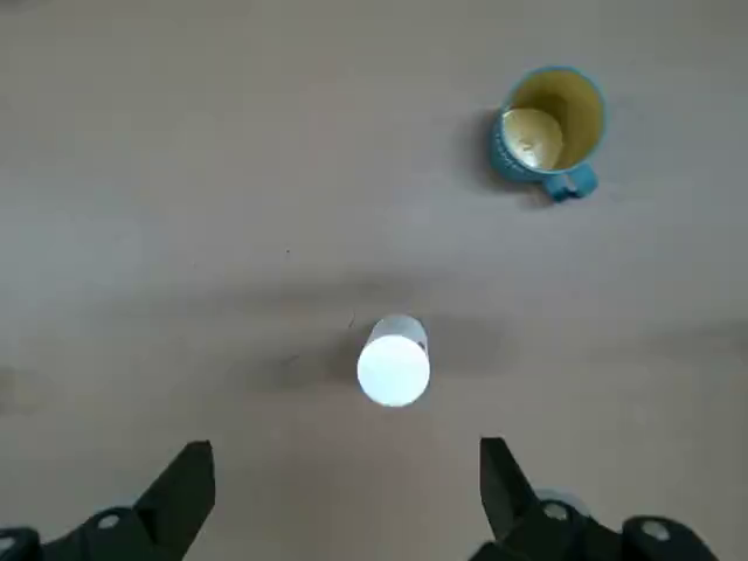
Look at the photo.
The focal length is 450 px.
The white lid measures 0.055 meters across.
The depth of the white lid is 0.351 meters.
